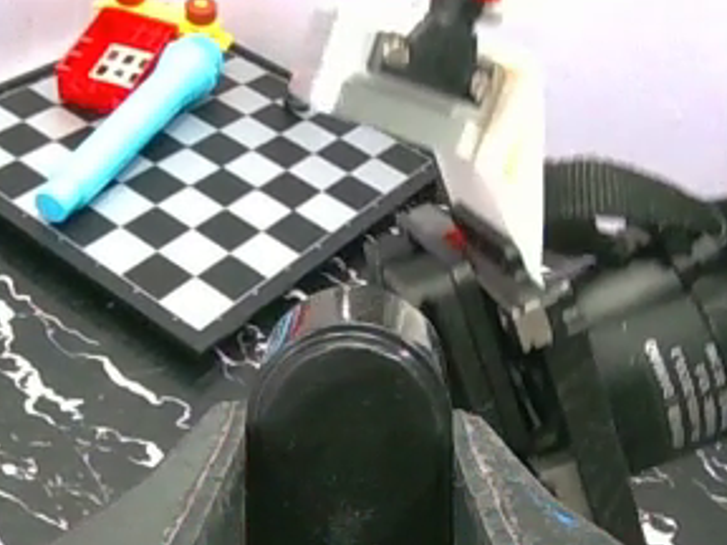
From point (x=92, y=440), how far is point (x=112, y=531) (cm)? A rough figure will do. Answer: The distance is about 51 centimeters.
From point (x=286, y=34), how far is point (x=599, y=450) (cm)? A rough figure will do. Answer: The distance is about 76 centimeters.
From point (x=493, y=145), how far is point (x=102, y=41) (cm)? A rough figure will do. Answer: The distance is about 68 centimeters.
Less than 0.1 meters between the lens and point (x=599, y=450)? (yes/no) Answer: no
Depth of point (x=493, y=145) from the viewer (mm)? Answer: Depth: 219 millimeters.
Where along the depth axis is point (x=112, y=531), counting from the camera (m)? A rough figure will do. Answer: I'd estimate 0.10 meters.
